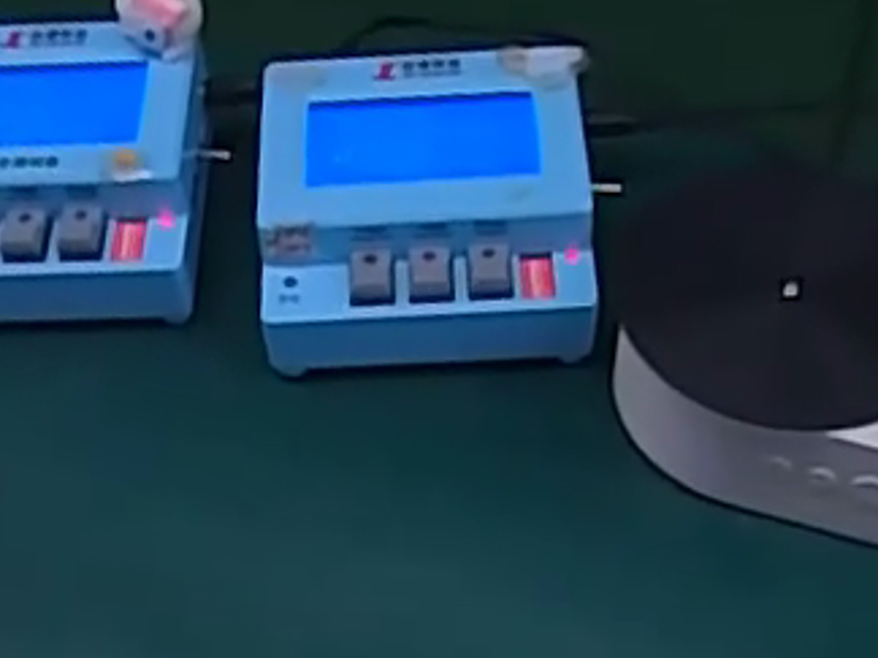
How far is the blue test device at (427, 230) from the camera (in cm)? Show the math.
Edge pixels: (256, 210), (593, 210)
Actual span: about 10.7 cm
Span in pixels = 593 - 256 = 337 px
Focal length: about 1510 px
Distance = focal length * actual span / span in pixels = 1510 * 10.7 / 337 = 47.9 cm
